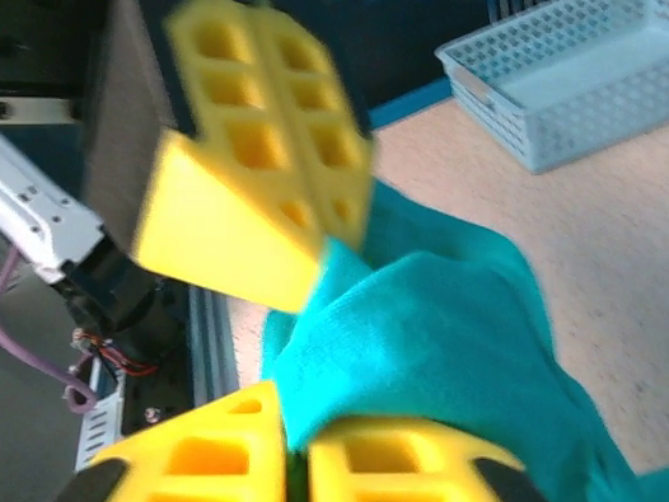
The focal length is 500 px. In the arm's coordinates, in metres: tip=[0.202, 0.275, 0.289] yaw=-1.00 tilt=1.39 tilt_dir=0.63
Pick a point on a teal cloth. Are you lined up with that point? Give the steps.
Teal cloth: pixel (427, 324)
Where the gripper would land if lowered vertically: below the picture
Error right in the picture ≈ 0.027 m
Error up in the picture ≈ -0.001 m
Picture right, in the arm's axes = (cos(yaw), sin(yaw)) = (cos(-1.00), sin(-1.00)) = (0.540, -0.841)
Picture up, in the arm's axes = (-sin(yaw), cos(yaw)) = (0.841, 0.540)
Move = error right × picture right + error up × picture up = 0.027 × (0.540, -0.841) + (-0.001) × (0.841, 0.540) = (0.014, -0.023) m
Goal = tip + move = (0.202, 0.275) + (0.014, -0.023) = (0.216, 0.252) m
Distance to move = √(0.014² + (-0.023)²) = 0.027 m
Lined up (within 0.02 m)? 0.027 ≥ 0.02, so no
